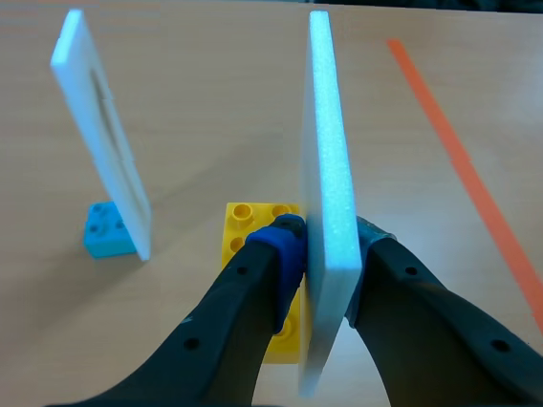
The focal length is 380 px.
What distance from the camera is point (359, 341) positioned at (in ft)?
0.747

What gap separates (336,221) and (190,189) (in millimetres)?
228

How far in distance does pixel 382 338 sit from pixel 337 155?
0.159ft

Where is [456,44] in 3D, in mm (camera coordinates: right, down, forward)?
(229, -197, 458)

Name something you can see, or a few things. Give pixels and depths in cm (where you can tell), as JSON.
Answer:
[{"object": "yellow brick", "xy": [252, 226]}, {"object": "white foam card", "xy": [327, 158], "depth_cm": 8.8}, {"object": "blue brick", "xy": [106, 230], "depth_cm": 24.4}]

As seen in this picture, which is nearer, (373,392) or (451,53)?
(373,392)

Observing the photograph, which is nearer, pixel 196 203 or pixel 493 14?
pixel 196 203

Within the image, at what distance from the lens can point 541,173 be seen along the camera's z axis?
32.8 cm

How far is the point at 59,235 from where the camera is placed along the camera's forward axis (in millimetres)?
263

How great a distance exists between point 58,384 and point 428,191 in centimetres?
28.9

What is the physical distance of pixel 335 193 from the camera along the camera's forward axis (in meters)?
0.083

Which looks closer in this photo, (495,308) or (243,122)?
(495,308)

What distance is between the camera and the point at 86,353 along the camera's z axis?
0.709 feet

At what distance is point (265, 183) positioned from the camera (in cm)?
30.2

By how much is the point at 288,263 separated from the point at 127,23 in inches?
17.13

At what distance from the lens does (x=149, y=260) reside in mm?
255

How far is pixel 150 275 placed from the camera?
0.814 feet

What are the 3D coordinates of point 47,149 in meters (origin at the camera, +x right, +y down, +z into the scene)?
(-0.182, -0.044, 0.312)
